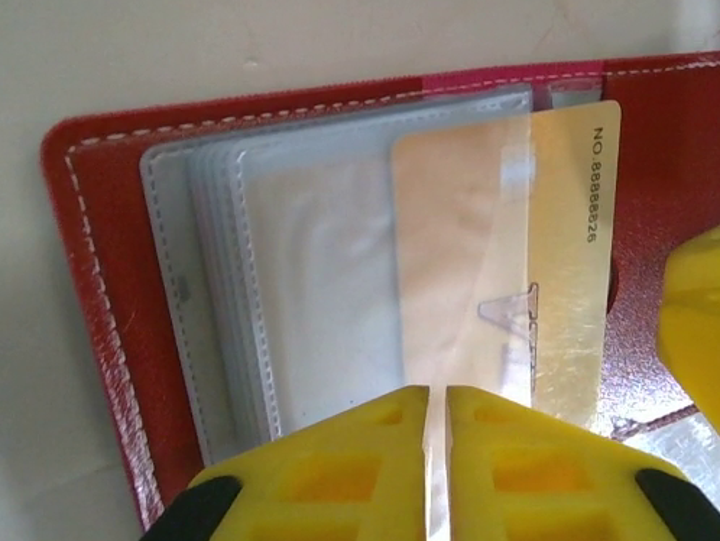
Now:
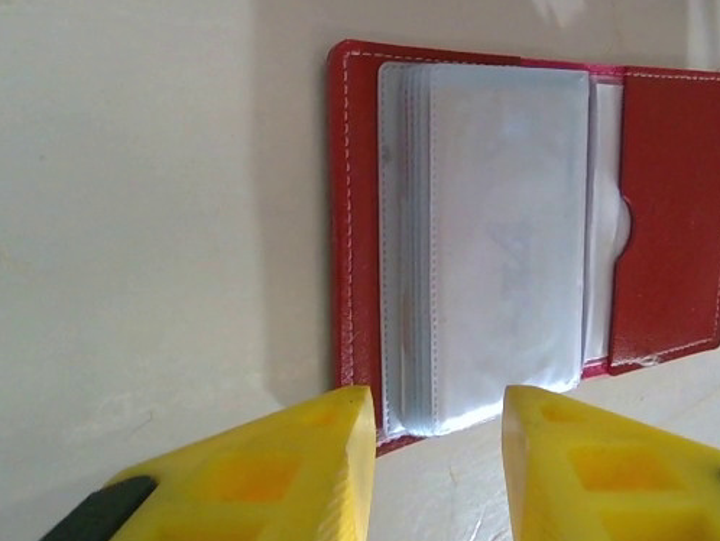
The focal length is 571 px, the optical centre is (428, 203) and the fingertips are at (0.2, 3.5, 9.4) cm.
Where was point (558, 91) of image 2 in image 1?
[475, 134]
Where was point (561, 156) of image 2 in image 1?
[489, 230]
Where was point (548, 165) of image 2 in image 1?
[470, 248]
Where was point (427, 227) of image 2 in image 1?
[259, 387]
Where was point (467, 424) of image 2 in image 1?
out of view
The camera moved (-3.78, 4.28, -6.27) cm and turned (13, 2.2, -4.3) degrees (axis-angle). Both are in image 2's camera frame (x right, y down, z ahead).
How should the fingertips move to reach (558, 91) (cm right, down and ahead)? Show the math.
In image 1: (475, 134)
Lens distortion: small
Corrected for the turn = (475, 134) rotated by (-13, -2.2, 4.3) degrees = (453, 267)
Parallax in y = 267 - 91 = 176 px
Pixels from centre = 267 - 203 = 64 px
Depth = (focal length * move down - pixels from centre * move ahead) / parallax = (571 * 4.28 - 64 * (-6.27)) / 176 = (2443.88 - (-401.28)) / 176 = 2845.16 / 176 = 16.2 cm
Right of the camera = (x - centre x) * depth / focal length = (558 - 428) * 16.2 / 571 = 3.7 cm
Down from the camera = (y - centre y) * depth / focal length = (91 - 203) * 16.2 / 571 = -3.2 cm
Offset = (right, down, depth) - fingertips = (3.7, -3.2, 16.2) - (0.2, 3.5, 9.4) = (3.5, -6.7, 6.8) cm
Between the fingers? no
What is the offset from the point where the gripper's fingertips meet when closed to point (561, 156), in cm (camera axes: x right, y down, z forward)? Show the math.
In image 1: (489, 230)
Lens distortion: small
Corrected for the turn = (489, 230) rotated by (-13, -2.2, 4.3) degrees = (461, 367)
Parallax in y = 367 - 156 = 211 px
Pixels from centre = 367 - 203 = 164 px
Depth = (focal length * move down - pixels from centre * move ahead) / parallax = (571 * 4.28 - 164 * (-6.27)) / 211 = (2443.88 - (-1028.28)) / 211 = 3472.16 / 211 = 16.5 cm
Right of the camera = (x - centre x) * depth / focal length = (561 - 428) * 16.5 / 571 = 3.8 cm
Down from the camera = (y - centre y) * depth / focal length = (156 - 203) * 16.5 / 571 = -1.4 cm
Offset = (right, down, depth) - fingertips = (3.8, -1.4, 16.5) - (0.2, 3.5, 9.4) = (3.6, -4.9, 7.1) cm
Between the fingers? no
